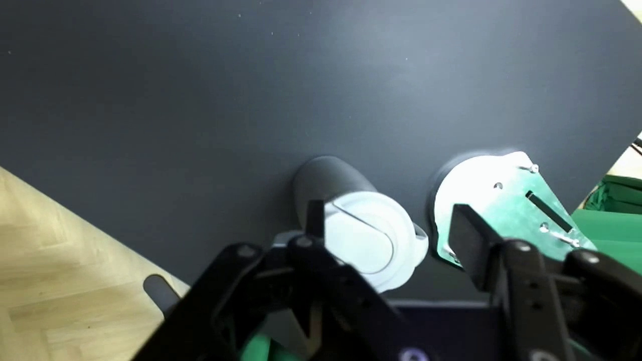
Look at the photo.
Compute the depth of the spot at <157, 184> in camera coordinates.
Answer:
around 48.8 centimetres
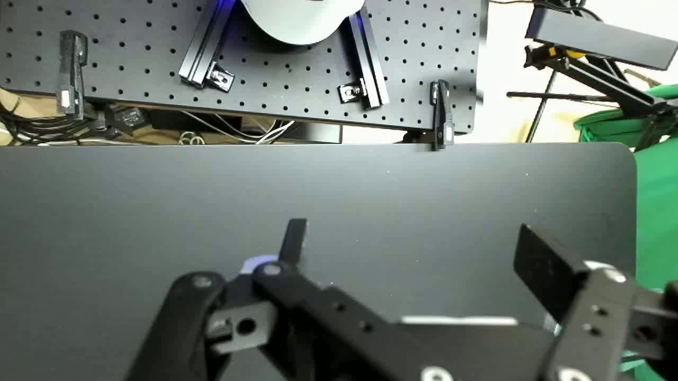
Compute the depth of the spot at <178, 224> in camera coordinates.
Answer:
around 52.4 centimetres
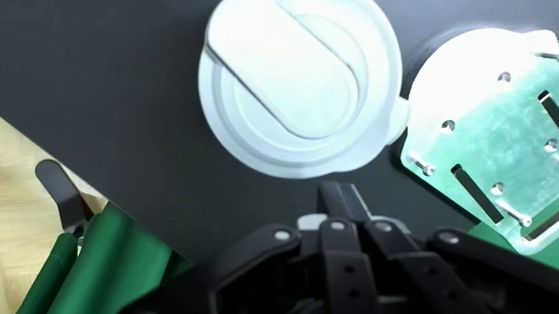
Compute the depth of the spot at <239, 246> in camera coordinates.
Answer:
around 11.4 centimetres
